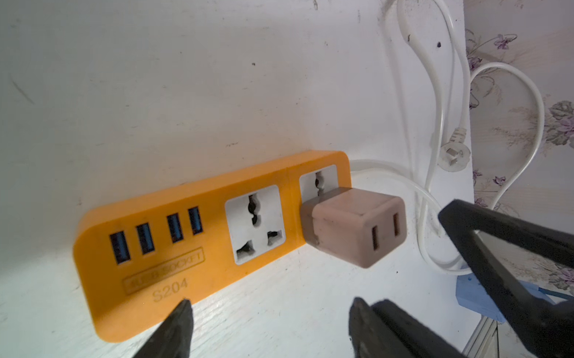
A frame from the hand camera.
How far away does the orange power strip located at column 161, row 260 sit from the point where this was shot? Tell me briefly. Looks like 106 mm.
